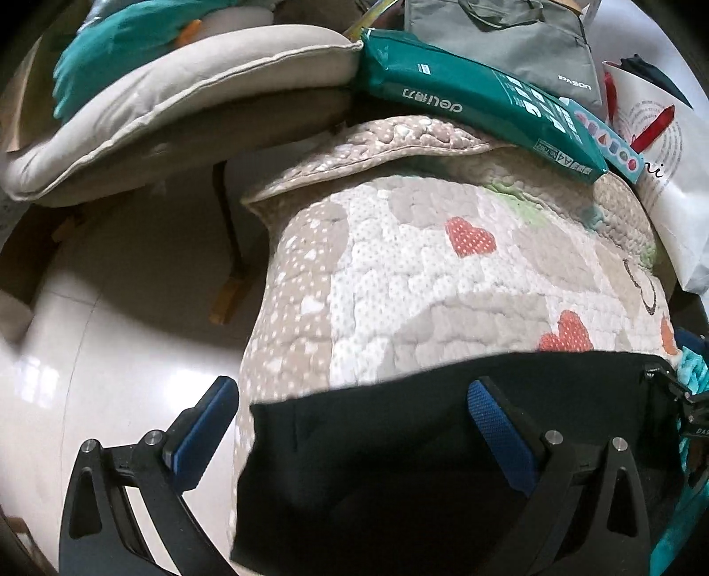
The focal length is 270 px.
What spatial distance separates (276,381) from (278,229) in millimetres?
147

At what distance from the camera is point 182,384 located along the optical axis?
0.410 metres

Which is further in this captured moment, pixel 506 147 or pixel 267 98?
pixel 506 147

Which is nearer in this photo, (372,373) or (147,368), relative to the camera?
(372,373)

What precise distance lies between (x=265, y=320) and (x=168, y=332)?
0.415 m

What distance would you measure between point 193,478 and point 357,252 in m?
0.152

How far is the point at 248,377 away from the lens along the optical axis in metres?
0.165

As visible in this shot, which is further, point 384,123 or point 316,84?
point 384,123

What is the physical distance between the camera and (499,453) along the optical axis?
0.078 metres

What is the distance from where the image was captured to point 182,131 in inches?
5.80

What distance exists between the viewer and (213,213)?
0.606m

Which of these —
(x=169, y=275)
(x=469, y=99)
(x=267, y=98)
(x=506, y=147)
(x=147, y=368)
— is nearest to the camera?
(x=267, y=98)

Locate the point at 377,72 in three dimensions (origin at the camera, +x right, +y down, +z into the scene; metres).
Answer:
(0.022, -0.208, 0.187)

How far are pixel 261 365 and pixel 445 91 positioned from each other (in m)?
0.279

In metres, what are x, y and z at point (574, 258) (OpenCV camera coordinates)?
(0.240, -0.042, 0.220)

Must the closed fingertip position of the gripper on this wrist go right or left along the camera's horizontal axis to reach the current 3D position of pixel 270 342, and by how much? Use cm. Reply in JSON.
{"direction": "left", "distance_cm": 5.1}

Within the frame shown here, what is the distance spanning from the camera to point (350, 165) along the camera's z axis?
19.8 centimetres

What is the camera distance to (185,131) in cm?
14.8

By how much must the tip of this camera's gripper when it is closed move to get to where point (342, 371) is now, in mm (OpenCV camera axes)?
(-6, 3, 7)

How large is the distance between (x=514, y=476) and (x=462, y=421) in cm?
4.4

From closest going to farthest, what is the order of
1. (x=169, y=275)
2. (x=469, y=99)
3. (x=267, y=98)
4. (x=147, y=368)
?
(x=267, y=98)
(x=469, y=99)
(x=147, y=368)
(x=169, y=275)

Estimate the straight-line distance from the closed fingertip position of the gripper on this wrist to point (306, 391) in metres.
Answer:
0.029

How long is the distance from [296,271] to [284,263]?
19mm

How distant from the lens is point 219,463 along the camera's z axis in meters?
0.358

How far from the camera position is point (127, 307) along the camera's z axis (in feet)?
1.472

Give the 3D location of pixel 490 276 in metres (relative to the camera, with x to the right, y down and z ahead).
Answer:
(0.096, -0.015, 0.174)

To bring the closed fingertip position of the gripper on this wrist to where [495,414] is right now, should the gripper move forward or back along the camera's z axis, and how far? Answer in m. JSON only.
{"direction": "back", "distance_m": 0.044}
